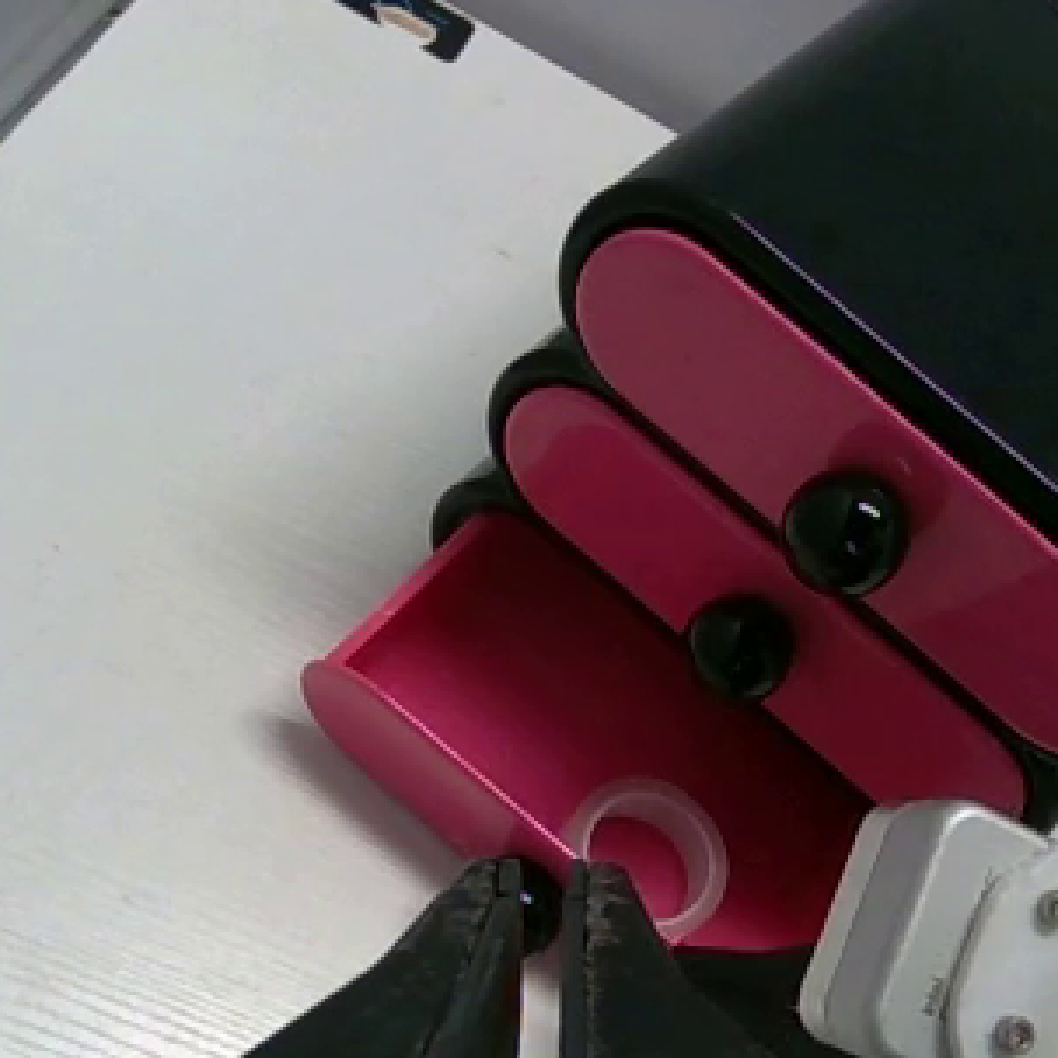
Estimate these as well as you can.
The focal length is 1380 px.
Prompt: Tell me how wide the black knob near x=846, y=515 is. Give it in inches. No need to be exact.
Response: 1

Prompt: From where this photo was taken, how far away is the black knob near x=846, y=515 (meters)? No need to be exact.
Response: 0.32

